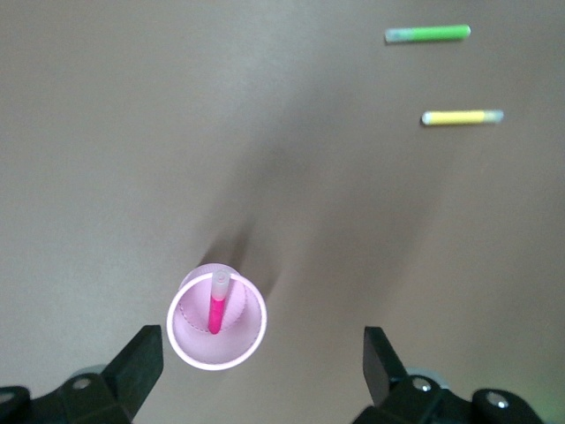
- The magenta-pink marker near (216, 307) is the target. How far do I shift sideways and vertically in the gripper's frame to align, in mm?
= left 57, down 44
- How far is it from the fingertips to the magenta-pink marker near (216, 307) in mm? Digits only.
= 184
